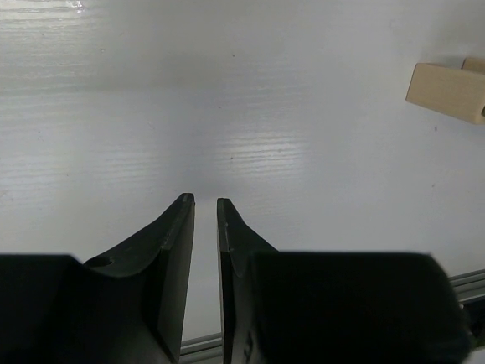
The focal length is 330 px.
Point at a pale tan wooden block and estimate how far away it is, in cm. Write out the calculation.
Position in the image: (450, 91)
Opposite edges: (444, 113), (458, 70)
Span in pixels = √((458 − 444)² + (113 − 70)²) = 45 px
Actual span ≈ 3.0 cm
Distance from the camera = focal length × actual span / span in pixels = 330 × 3.0 / 45 = 22.0 cm
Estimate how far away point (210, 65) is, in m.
0.206
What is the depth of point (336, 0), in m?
0.210
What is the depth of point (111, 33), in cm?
18.4
